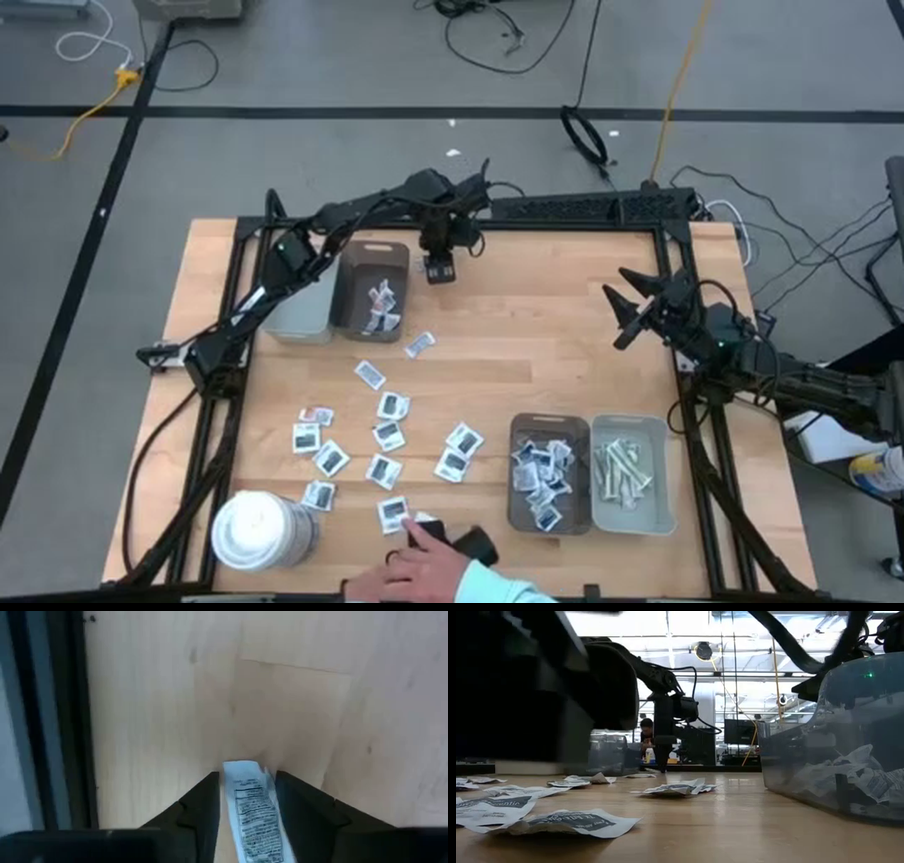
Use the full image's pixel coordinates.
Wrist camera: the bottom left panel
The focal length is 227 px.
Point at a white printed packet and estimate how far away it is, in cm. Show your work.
Location: (249, 811)
Opposite edges: (229, 818), (278, 808)
Size in pixels = √((278 - 229)² + (818 - 808)²) = 50 px
Real size ≈ 2.3 cm
Depth = focal length · real size / size in pixels = 227 · 2.3 / 50 = 10.4 cm
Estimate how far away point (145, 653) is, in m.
0.09
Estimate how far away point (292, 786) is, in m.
0.09
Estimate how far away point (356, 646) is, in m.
0.08
